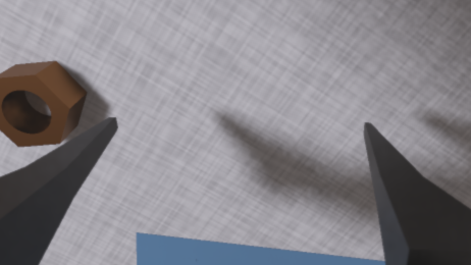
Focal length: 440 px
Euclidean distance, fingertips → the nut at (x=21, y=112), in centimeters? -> Looks like 13.0 cm.
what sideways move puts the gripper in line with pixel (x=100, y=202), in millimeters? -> Just about 95 mm to the left.
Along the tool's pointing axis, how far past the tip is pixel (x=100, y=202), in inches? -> Still 1.9 in.
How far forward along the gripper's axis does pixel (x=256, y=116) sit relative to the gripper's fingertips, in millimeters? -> 51 mm in the pointing direction.
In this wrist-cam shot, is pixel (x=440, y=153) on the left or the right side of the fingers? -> From what I can see, right.
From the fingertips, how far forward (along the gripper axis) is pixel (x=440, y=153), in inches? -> Still 2.1 in.
